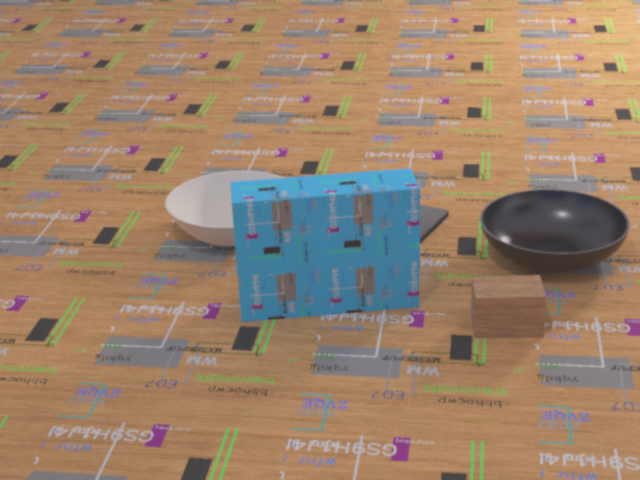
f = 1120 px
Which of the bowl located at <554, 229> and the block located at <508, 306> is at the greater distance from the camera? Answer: The bowl
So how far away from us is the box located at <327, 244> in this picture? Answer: Approximately 1.33 m
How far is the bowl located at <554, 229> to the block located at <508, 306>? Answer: Approximately 0.28 m
